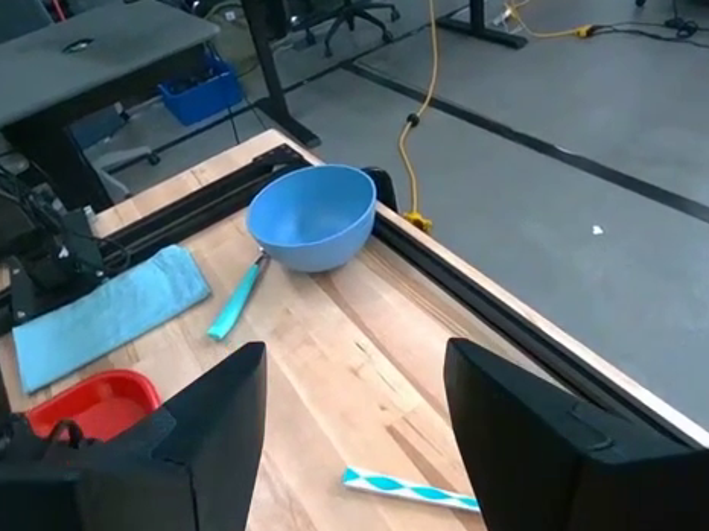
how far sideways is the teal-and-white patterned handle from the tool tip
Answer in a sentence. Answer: It comes to 31 millimeters to the right.
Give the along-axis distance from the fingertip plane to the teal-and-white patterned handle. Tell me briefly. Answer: 208 millimeters ahead.
